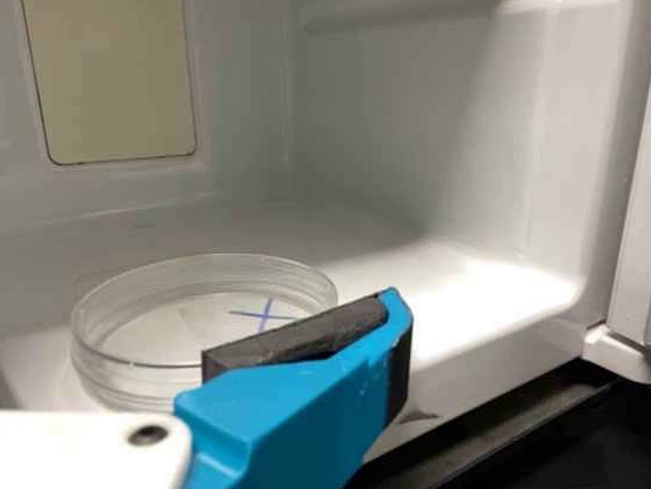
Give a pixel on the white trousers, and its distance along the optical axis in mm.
No white trousers visible
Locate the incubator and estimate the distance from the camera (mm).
(478,283), 257 millimeters
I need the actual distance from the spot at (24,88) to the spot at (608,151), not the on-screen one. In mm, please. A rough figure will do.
332
